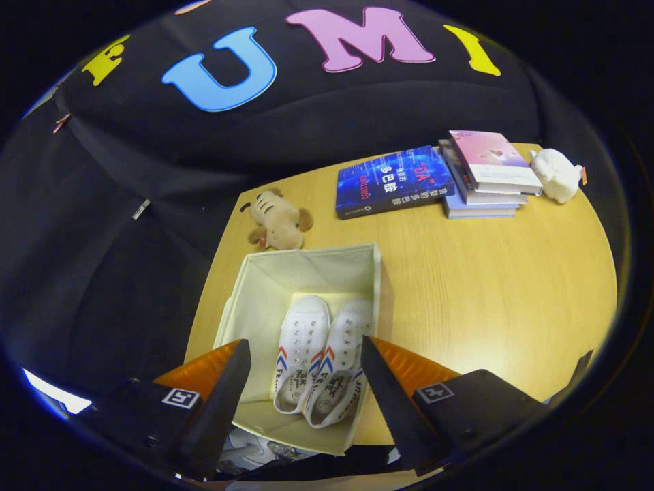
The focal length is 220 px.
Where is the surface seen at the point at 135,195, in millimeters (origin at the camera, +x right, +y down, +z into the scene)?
(-826, -268, 686)

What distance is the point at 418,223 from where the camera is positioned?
0.445 meters

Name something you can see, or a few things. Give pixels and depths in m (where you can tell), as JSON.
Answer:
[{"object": "dark blue book", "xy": [392, 181], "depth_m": 0.462}, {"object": "small brown plush toy", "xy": [277, 221], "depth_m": 0.520}, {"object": "white plush toy", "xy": [556, 174]}, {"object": "storage box", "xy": [255, 300], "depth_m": 0.314}, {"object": "wooden table", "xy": [478, 287], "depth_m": 0.314}]

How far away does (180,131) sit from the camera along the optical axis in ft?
1.854

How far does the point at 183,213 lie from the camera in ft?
2.840

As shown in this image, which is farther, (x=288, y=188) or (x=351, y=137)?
(x=288, y=188)

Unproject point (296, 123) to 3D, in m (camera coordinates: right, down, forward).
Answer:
(-0.086, -0.437, 0.593)

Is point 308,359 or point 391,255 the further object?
point 391,255

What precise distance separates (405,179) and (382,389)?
0.458 m

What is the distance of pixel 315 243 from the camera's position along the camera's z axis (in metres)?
0.512

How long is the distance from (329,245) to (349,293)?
5.93 inches

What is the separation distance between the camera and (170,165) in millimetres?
694

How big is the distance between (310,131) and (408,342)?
0.688 meters

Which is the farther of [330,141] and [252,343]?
[330,141]

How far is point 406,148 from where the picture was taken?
648 mm

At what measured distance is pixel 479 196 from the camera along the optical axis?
35.8 centimetres

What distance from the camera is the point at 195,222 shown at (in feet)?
3.015

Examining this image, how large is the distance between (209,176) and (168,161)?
7.95 inches
